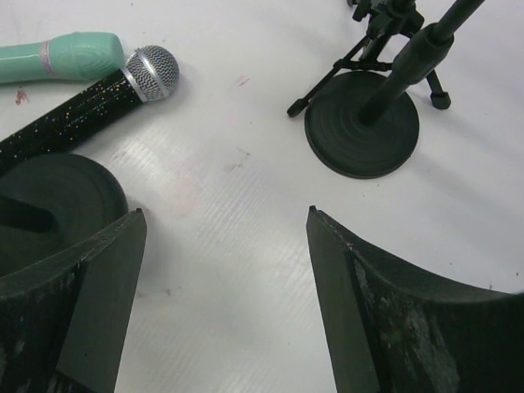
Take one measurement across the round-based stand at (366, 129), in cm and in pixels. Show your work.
Real span ~ 10.4 cm
Edges: (318, 92), (405, 160)
Span in the image = sqrt((405 - 318)**2 + (160 - 92)**2) = 110 px
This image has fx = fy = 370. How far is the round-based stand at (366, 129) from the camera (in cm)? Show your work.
Depth = focal length * real span / span in the image = 370 * 10.4 / 110 = 35.0 cm
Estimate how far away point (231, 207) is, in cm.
34.5
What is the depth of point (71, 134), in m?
0.33
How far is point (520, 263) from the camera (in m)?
0.33
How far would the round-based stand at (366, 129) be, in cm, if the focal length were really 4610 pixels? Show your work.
Depth = focal length * real span / span in the image = 4610 * 10.4 / 110 = 435.9 cm
